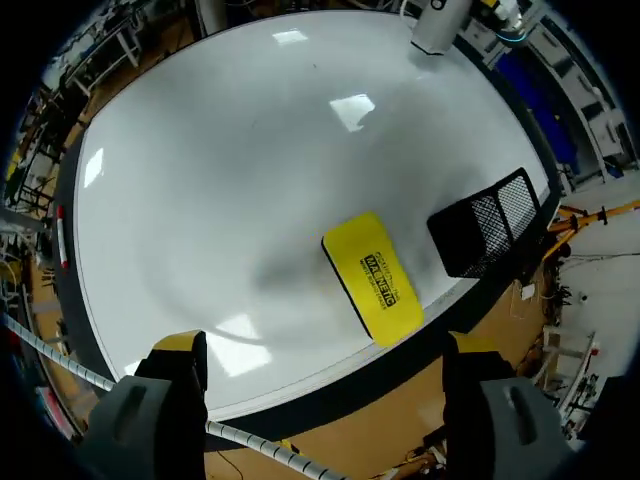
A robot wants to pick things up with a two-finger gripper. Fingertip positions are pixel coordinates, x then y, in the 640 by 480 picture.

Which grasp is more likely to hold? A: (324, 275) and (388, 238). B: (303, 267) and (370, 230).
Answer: A

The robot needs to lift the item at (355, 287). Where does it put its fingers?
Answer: [[336, 301], [403, 261]]

